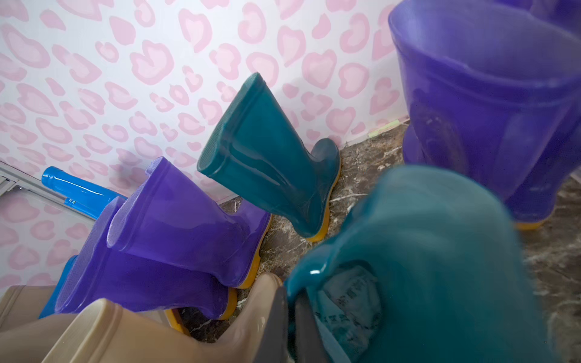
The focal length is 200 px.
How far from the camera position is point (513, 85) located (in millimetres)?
110

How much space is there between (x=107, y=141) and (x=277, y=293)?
68.8 cm

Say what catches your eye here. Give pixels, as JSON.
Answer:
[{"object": "teal boot", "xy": [440, 235]}]

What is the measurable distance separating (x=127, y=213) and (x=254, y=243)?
246mm

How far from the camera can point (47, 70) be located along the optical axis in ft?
1.42

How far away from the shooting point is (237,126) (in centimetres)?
26.9

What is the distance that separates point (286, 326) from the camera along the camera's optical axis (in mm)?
70

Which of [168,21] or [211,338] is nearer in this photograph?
[168,21]

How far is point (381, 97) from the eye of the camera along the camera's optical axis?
476mm

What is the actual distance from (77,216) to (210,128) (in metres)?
0.63

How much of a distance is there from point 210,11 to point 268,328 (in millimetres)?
468

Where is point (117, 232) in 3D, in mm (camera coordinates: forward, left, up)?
(256, 215, -59)

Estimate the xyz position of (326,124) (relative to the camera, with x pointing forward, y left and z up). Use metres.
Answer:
(0.523, -0.100, 0.139)

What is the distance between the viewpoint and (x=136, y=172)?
2.065 feet

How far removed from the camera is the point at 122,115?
0.50 m

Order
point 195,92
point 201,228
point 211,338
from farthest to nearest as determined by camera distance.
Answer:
point 195,92 → point 211,338 → point 201,228

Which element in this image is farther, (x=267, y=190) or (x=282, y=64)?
(x=282, y=64)

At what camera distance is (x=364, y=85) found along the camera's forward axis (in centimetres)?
45.7
